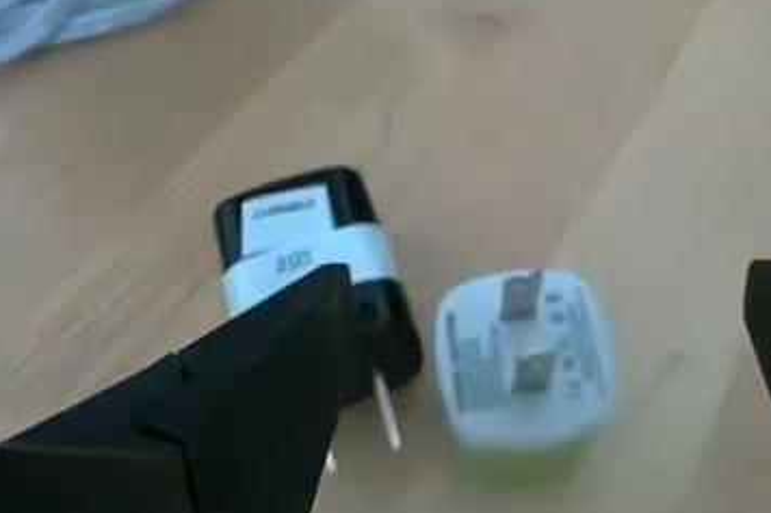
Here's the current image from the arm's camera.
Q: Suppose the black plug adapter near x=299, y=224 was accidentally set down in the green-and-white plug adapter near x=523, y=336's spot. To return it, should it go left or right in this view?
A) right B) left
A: B) left
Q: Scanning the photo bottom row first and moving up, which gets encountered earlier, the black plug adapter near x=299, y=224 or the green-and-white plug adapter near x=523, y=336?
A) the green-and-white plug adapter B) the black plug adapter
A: A) the green-and-white plug adapter
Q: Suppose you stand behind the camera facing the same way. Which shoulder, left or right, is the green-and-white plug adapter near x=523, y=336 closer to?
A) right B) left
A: A) right
